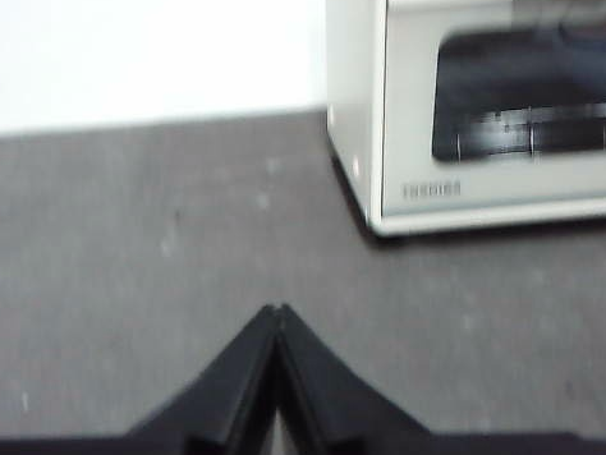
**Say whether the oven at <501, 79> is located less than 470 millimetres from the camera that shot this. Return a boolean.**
true

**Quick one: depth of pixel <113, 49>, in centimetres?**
roughly 66.8 centimetres

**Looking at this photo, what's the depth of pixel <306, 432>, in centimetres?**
roughly 8.8 centimetres

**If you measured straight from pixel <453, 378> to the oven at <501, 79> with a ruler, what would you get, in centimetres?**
roughly 19.0 centimetres

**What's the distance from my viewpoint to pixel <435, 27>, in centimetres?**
roughly 35.0 centimetres

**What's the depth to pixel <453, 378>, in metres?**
roughly 0.321 metres

